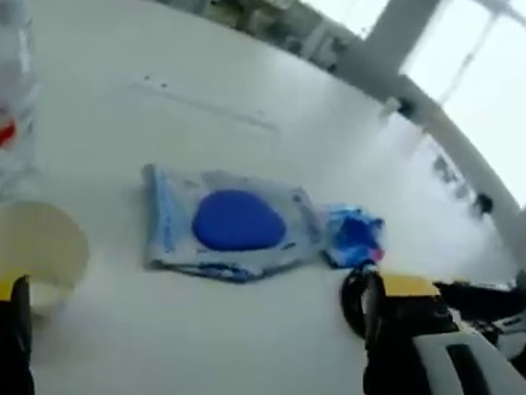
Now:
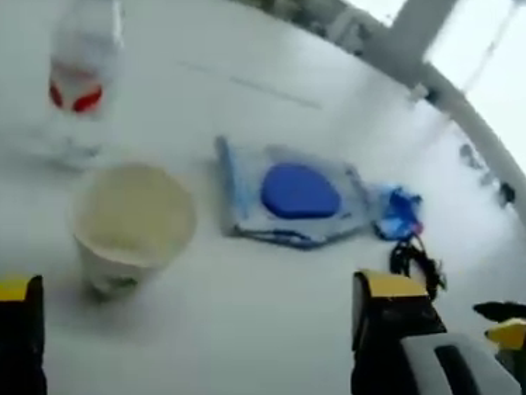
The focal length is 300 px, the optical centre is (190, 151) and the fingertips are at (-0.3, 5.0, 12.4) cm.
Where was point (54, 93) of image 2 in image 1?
out of view
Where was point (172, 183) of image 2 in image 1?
[66, 221]
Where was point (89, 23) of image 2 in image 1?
out of view
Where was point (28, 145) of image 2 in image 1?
out of view
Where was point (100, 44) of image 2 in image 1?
[10, 79]
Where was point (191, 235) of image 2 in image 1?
[83, 275]
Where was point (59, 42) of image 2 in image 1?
out of view
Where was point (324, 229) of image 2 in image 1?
[263, 261]
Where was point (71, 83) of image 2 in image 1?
out of view
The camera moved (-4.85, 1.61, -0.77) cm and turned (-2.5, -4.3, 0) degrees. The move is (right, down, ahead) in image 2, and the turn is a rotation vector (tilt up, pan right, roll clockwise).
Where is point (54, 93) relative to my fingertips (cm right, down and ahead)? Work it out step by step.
Same point in image 1: out of view, so can't triangulate
Estimated depth: about 20.4 cm
Right of the camera: about -10.2 cm
Down from the camera: about -4.3 cm
Offset = (right, down, depth) - fingertips = (-10.2, -4.3, 20.4) - (-0.3, 5.0, 12.4) = (-9.9, -9.3, 8.0) cm
Is that point where the fingertips would close? no
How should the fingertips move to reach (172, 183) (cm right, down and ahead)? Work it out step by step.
Same point in image 1: (66, 221)
Lens distortion: too large to triangulate
Estimated depth: about 18.1 cm
Right of the camera = (x - centre x) * depth / focal length = (172 - 190) * 18.1 / 300 = -1.1 cm
Down from the camera = (y - centre y) * depth / focal length = (183 - 151) * 18.1 / 300 = 1.9 cm
Offset = (right, down, depth) - fingertips = (-1.1, 1.9, 18.1) - (-0.3, 5.0, 12.4) = (-0.8, -3.1, 5.7) cm
Is that point where the fingertips would close? no
